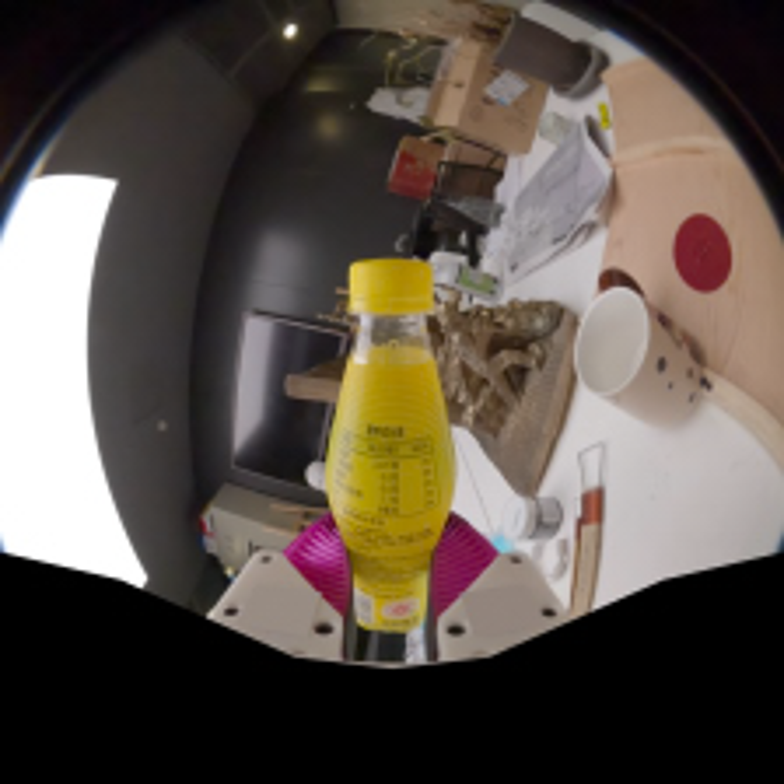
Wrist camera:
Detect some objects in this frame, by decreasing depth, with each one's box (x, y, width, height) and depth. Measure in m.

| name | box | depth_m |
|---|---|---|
| black television | [231, 312, 119, 174] | 2.610 |
| cardboard box | [203, 483, 101, 91] | 2.509 |
| cardboard box | [388, 136, 56, 64] | 1.632 |
| brown wooden sculpture | [287, 290, 291, 207] | 0.445 |

